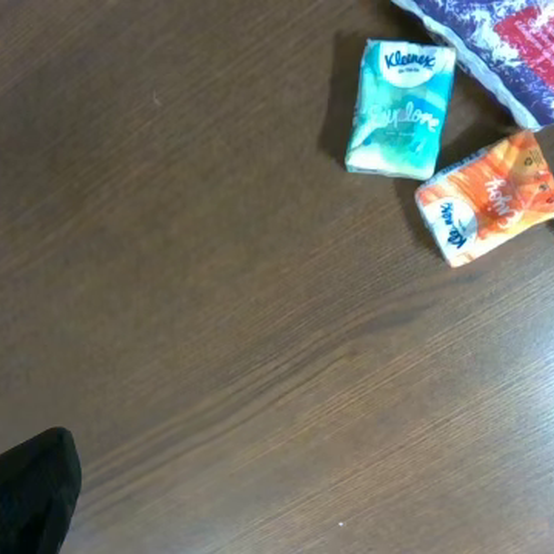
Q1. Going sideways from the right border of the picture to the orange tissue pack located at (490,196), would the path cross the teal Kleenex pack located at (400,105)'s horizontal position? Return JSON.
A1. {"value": "no"}

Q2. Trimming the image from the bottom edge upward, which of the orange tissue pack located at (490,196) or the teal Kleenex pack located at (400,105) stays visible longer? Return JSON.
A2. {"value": "the teal Kleenex pack"}

